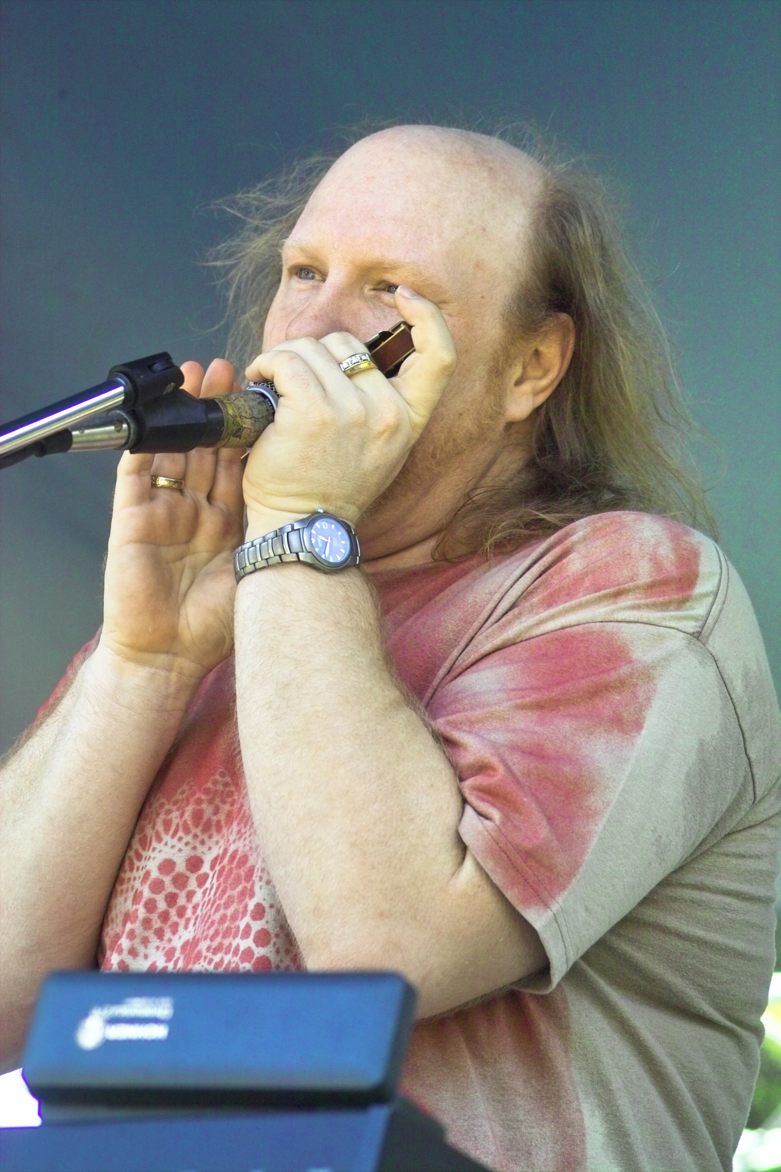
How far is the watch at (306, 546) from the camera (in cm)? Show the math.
Endpoints: (234, 551), (358, 540)
Physical span ≈ 7.4 cm
Span in the image = √((358 − 234)² + (551 − 540)²) = 124 px
Focal length ≈ 5800 px
Depth = focal length × physical span ÷ span in the image = 5800 × 7.4 ÷ 124 = 346.1 cm
